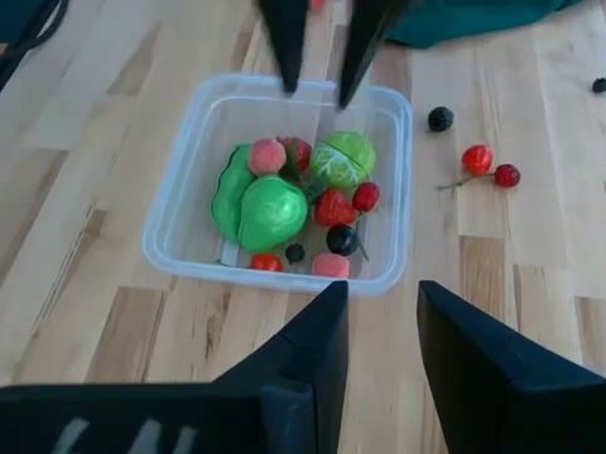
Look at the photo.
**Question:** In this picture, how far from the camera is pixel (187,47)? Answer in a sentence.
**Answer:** The camera sees pixel (187,47) at a depth of 0.467m.

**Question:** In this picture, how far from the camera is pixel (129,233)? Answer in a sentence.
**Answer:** The camera sees pixel (129,233) at a depth of 0.361m.

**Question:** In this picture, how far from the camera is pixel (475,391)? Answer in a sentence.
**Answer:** The camera sees pixel (475,391) at a depth of 0.065m.

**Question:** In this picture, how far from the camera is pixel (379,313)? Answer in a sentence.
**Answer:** The camera sees pixel (379,313) at a depth of 0.311m.

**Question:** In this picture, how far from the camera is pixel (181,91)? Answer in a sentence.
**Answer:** The camera sees pixel (181,91) at a depth of 0.435m.

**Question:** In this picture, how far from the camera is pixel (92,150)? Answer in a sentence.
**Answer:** The camera sees pixel (92,150) at a depth of 0.405m.

